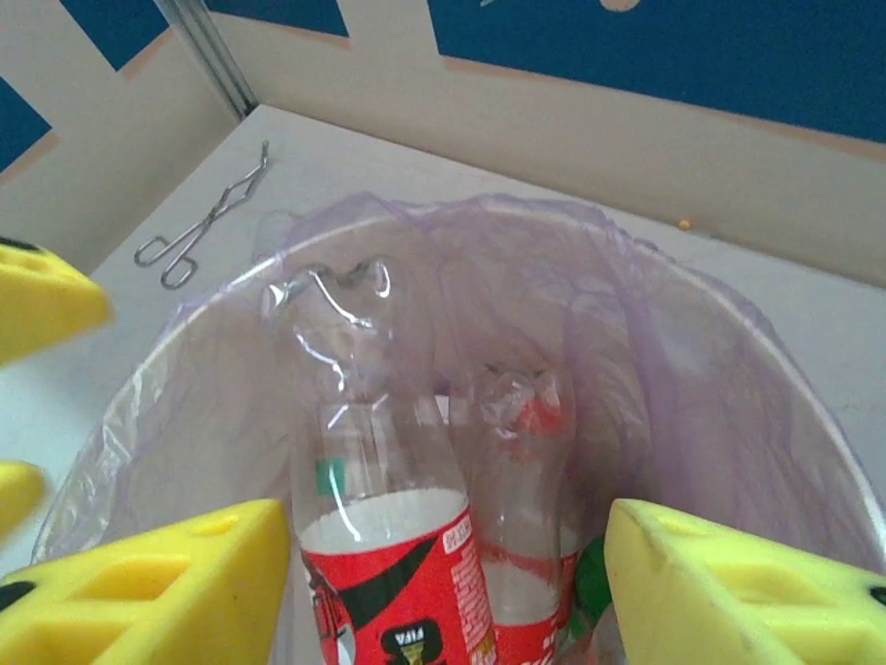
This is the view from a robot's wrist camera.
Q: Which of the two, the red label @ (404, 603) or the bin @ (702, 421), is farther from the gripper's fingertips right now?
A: the bin
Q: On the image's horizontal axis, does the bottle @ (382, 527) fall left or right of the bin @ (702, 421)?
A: left
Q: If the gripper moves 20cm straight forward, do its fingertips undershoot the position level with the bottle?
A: no
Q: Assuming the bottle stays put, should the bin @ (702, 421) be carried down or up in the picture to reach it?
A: down
